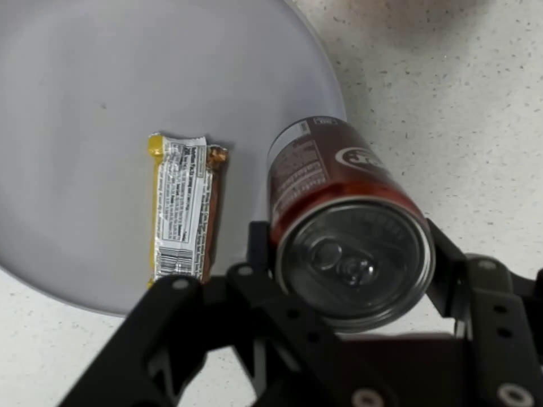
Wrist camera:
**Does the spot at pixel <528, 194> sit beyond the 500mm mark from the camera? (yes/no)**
No.

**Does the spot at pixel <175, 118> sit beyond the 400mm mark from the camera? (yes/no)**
No.

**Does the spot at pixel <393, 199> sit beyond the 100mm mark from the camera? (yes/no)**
Yes.

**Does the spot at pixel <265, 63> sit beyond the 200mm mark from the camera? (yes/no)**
Yes.

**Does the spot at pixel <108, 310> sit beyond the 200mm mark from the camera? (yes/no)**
Yes.

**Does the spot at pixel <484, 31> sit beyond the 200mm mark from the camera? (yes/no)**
Yes.

